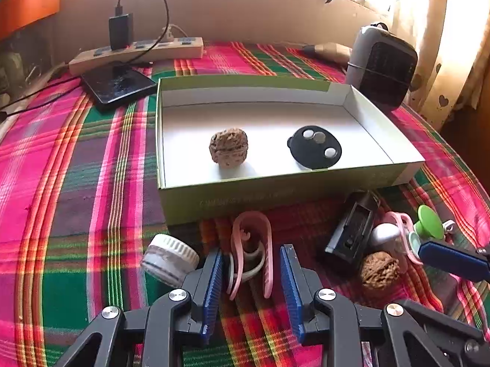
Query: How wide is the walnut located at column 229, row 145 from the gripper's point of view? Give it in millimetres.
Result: 28 mm.
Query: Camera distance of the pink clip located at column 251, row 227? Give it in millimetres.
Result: 135 mm.
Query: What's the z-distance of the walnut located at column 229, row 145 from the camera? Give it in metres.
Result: 0.154 m.
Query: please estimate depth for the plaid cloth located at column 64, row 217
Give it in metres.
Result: 0.122 m.
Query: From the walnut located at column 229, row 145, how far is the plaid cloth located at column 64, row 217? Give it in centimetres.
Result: 13.2 cm.
